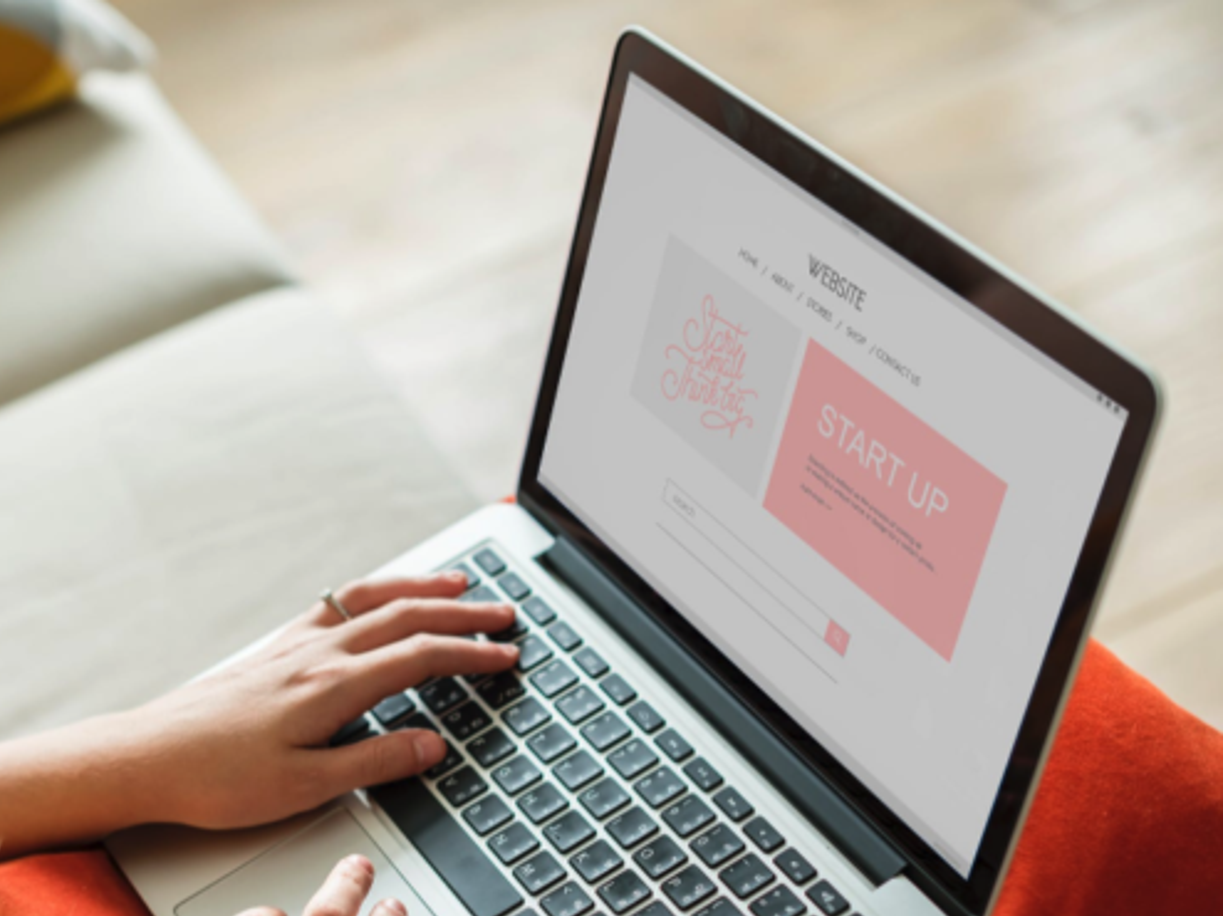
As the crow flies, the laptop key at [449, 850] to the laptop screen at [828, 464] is two hundred twenty-one millimetres.
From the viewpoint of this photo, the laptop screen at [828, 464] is eight hundred sixty-three millimetres away.
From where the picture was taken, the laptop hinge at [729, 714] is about nine hundred forty-four millimetres away.
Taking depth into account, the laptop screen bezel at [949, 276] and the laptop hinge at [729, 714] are two hundred twenty-six millimetres apart.
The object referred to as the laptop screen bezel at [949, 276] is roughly three hundred twenty-six millimetres long.
